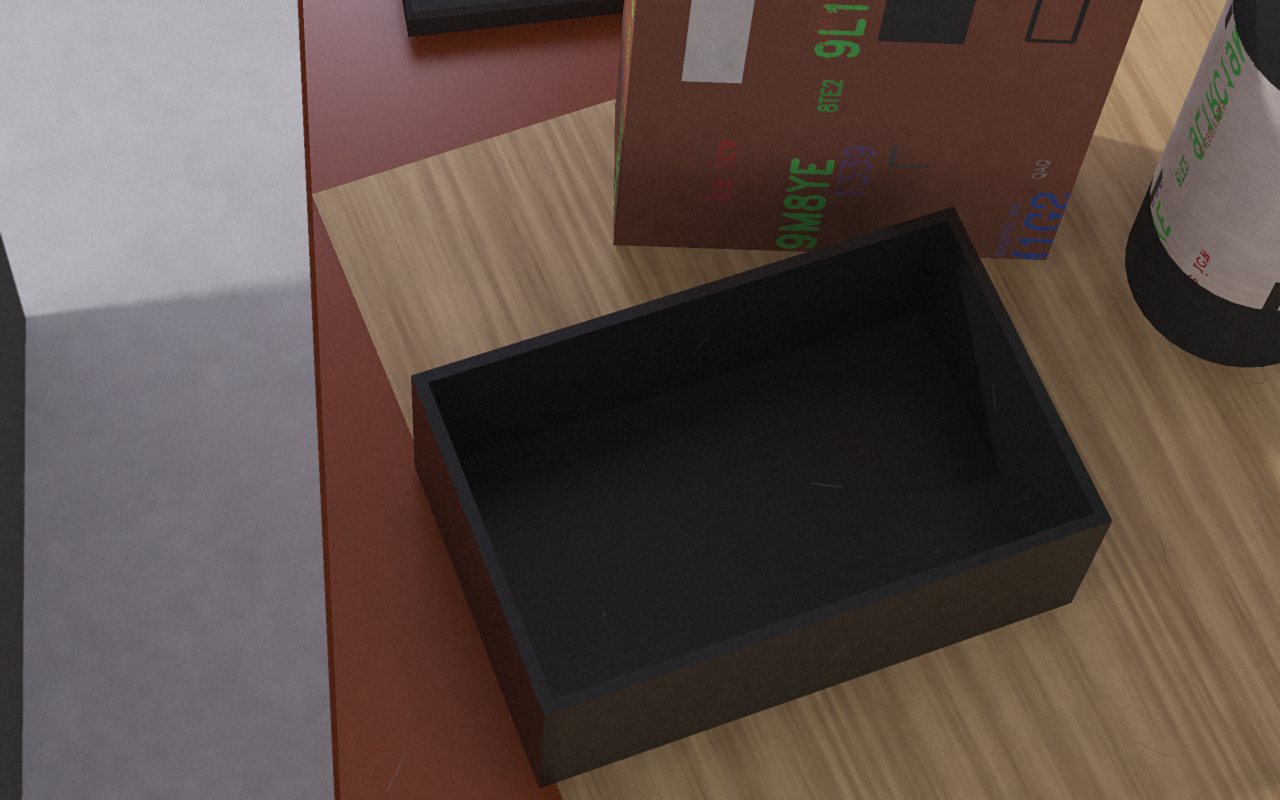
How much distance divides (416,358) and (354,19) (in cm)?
13.9

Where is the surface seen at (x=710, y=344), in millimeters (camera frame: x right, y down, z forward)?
(23, -18, 891)

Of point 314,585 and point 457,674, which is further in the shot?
point 314,585

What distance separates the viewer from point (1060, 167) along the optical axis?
2.927 ft

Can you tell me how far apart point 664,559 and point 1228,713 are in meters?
0.19

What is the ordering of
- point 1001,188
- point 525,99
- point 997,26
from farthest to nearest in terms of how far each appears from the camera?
point 525,99, point 1001,188, point 997,26

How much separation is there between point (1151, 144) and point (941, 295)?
0.12m

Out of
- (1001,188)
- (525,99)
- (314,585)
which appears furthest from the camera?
(314,585)

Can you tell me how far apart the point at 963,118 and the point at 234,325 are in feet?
3.69

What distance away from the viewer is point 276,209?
196.8 cm

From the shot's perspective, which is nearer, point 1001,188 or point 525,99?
point 1001,188

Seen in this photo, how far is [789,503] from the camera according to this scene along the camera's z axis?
0.90 metres

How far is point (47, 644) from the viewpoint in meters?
1.81

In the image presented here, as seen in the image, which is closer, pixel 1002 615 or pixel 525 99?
pixel 1002 615

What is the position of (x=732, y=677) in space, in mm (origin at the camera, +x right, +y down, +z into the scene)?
(28, 83, 825)

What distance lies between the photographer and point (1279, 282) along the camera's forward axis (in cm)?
88.0

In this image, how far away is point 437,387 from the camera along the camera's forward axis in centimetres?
84.5

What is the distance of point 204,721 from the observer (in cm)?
178.8

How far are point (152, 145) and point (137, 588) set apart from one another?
0.35 m

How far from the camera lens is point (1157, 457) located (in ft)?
3.00

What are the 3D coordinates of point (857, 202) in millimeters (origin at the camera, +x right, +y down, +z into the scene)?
(72, -66, 912)

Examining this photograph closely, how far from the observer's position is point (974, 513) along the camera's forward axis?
0.90 meters

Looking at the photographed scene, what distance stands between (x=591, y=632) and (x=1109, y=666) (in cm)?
16.6
